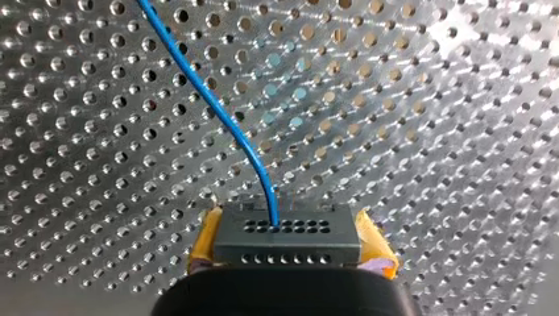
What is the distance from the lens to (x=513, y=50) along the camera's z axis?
25.7 centimetres

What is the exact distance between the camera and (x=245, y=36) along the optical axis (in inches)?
10.13

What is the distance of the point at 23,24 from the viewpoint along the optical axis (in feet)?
0.84

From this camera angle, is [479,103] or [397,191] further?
[397,191]

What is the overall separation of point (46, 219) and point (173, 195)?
100 mm

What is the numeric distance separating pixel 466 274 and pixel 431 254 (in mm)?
34

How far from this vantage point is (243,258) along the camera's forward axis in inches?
4.41

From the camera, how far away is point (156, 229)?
0.30 meters

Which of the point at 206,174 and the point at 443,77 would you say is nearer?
the point at 443,77

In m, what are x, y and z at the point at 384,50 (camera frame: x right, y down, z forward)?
(0.067, -0.077, 0.258)

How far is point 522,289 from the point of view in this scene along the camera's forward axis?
0.31m

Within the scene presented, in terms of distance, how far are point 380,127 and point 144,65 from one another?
165 mm

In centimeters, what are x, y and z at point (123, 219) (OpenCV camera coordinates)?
(-11.9, 3.8, 30.1)

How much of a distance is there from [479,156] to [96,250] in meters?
0.29

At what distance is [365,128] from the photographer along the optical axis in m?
0.28

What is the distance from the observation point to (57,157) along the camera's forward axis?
0.28m

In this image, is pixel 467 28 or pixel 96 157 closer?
pixel 467 28
